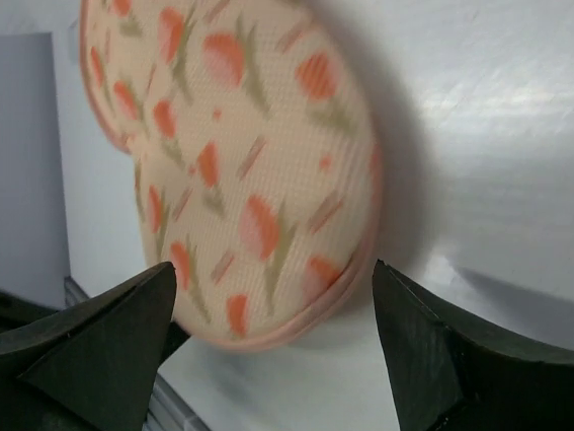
How far is the surface at [56, 189] from me, looking through this camera? Tell me briefly. -> That's 70.9 cm.
Depth reading at the surface at [211, 54]? Tell me briefly. -> Roughly 20.1 cm.
the depth at the surface at [80, 376]? Tell me briefly. -> Close to 8.2 cm.
distance camera the surface at [261, 200]
Tell me briefly. -> Depth: 18.4 cm.
How far off is the surface at [257, 418] from whoever took this picture? Tell me briefly. -> It's about 27.6 cm away.
Using depth, how far is the surface at [269, 247] from the surface at [56, 189]? Tell me briefly. -> Around 66.9 cm.
What is the distance between the surface at [389, 208] and the surface at [80, 376], measured point to point? Tell me briefly. -> Around 13.4 cm, point to point.
